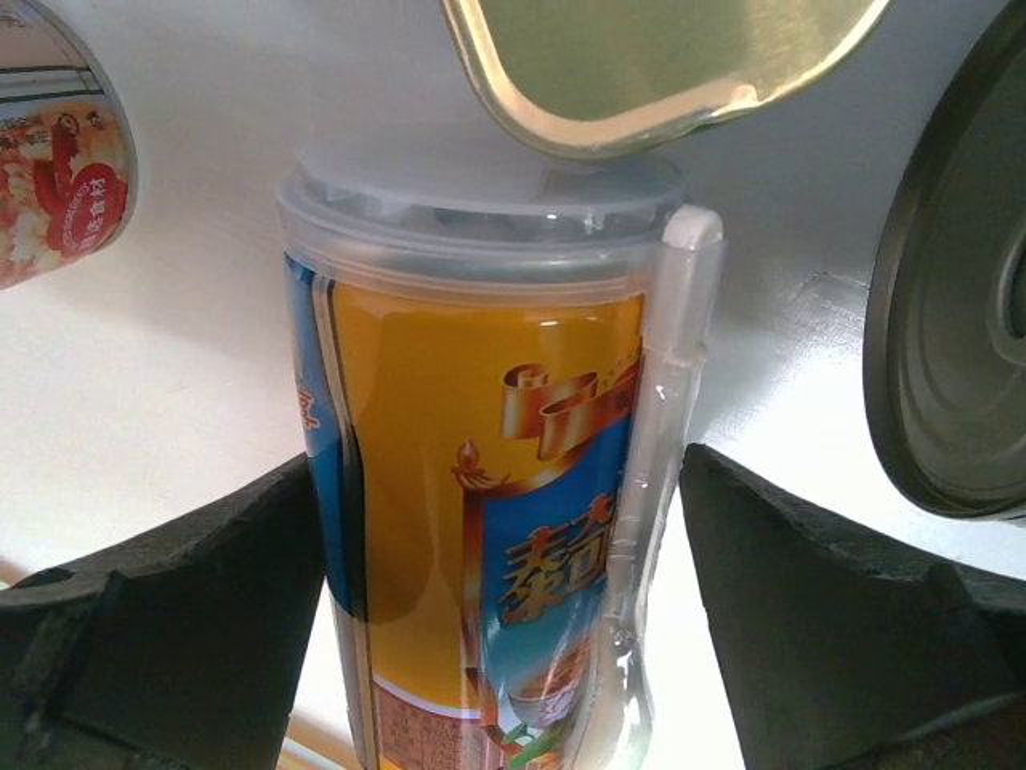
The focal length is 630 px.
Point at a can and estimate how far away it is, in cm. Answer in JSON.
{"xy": [468, 295], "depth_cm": 7.7}
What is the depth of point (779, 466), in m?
0.151
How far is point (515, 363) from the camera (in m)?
0.081
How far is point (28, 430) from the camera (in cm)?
21.1
